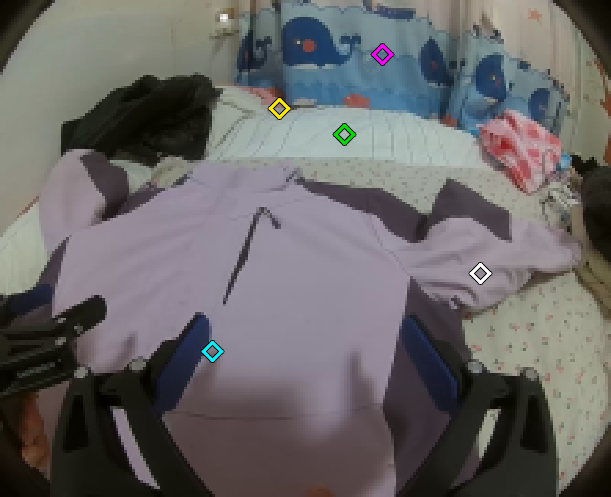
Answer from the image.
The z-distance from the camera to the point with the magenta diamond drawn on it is 0.60 m.
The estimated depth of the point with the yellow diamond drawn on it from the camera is 0.73 m.
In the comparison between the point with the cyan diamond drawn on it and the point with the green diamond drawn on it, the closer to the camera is the point with the cyan diamond drawn on it.
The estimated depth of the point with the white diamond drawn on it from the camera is 0.18 m.
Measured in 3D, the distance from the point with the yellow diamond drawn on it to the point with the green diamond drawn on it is 0.32 m.
